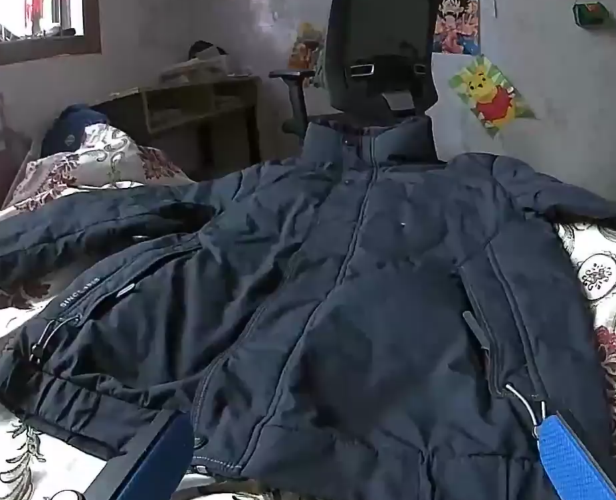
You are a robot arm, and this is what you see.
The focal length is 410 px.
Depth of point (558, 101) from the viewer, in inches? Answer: around 68.6 in
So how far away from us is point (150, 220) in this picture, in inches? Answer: around 20.9 in
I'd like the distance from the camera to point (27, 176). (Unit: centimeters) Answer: around 79.4 cm
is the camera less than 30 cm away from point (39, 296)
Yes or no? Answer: no
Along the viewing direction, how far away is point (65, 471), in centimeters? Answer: around 22.1 cm
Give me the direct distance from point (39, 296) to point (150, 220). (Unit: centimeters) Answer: around 18.6 cm
